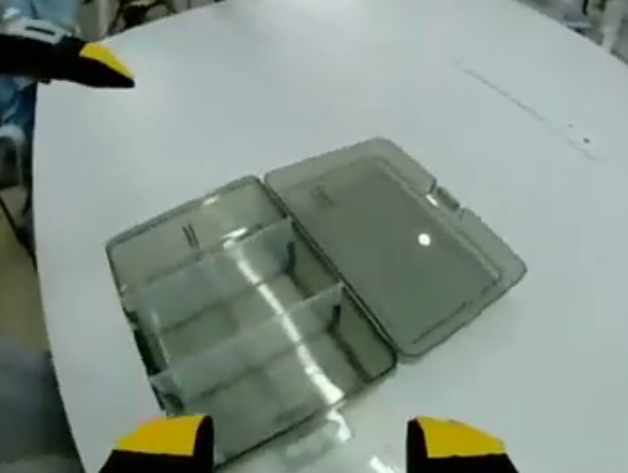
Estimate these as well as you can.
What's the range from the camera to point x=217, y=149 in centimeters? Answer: roughly 35.0 centimeters
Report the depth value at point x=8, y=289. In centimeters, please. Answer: roughly 102.7 centimeters
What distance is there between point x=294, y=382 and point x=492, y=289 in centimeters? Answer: roughly 13.6 centimeters
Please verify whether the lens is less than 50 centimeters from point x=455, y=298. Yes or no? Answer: yes
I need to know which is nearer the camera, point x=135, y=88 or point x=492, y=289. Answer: point x=492, y=289
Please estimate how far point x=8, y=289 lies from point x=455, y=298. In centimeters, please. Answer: roughly 144.4 centimeters
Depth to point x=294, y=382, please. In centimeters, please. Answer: roughly 21.1 centimeters
